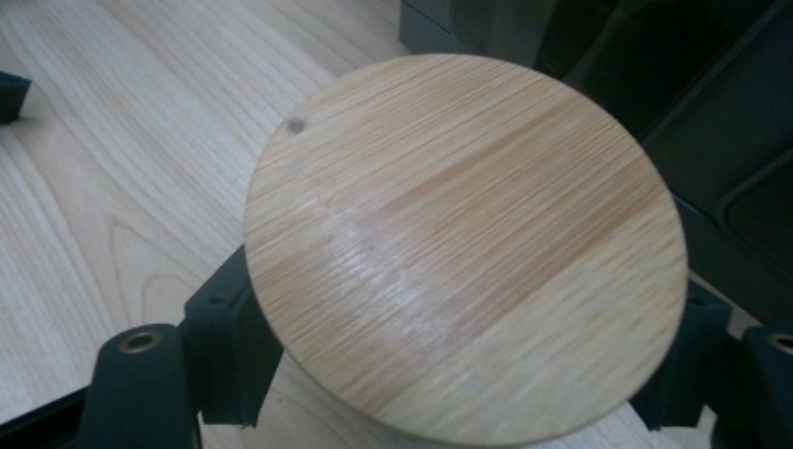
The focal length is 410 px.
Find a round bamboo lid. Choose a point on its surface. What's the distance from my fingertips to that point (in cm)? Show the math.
Where the fingertips would meet: pixel (427, 248), depth ≈ 11.2 cm
Round bamboo lid: pixel (468, 244), depth ≈ 5.4 cm
Forward = object depth - fingertip depth = 5.4 - 11.2 = -5.8 cm
Right of the fingertips ≈ 0.1 cm
Down from the fingertips ≈ -0.4 cm
Straight-line distance = √(forward² + right² + down²) = √((-5.8)² + 0.1² + (-0.4)²) = 5.8 cm
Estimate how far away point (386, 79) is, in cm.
6.6
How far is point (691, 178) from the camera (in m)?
0.112
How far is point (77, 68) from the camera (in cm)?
17.2
